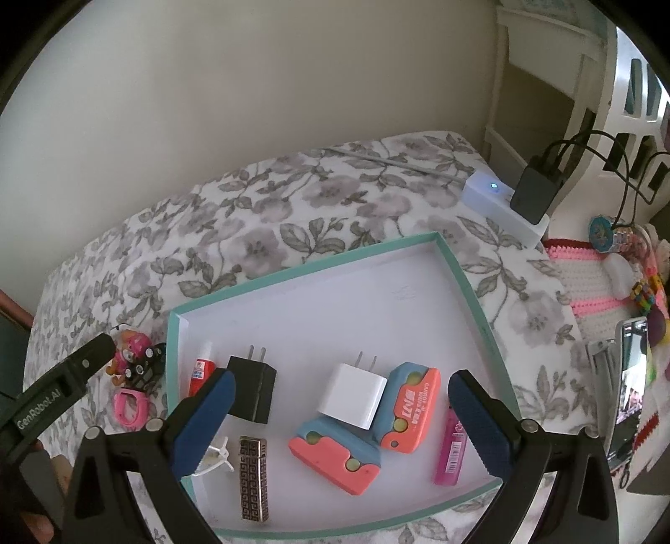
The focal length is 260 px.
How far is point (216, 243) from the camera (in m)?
0.291
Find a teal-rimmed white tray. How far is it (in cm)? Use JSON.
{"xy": [461, 276], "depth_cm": 21.0}
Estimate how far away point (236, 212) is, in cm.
32.7
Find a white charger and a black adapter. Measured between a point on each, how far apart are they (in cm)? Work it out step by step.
White charger: pixel (354, 396), depth: about 17.5 cm
Black adapter: pixel (536, 195), depth: about 19.2 cm
Difference across the image: about 25.9 cm
Depth difference = 19.2 - 17.5 = 1.7 cm
Distance = sqrt(difference across the image^2 + depth difference^2) = sqrt(25.9^2 + 1.7^2) = 26.0 cm
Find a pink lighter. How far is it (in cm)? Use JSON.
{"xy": [450, 450], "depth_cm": 15.8}
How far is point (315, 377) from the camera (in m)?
0.211
